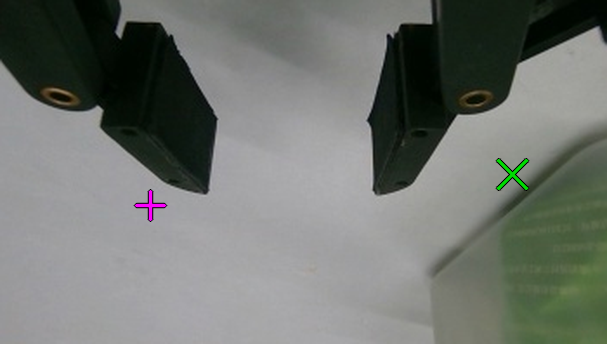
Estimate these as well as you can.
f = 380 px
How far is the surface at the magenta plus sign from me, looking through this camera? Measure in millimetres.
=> The depth is 181 mm.
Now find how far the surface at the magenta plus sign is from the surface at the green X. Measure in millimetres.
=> Around 164 mm, point to point.
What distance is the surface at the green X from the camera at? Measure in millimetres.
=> 157 mm, roughly.
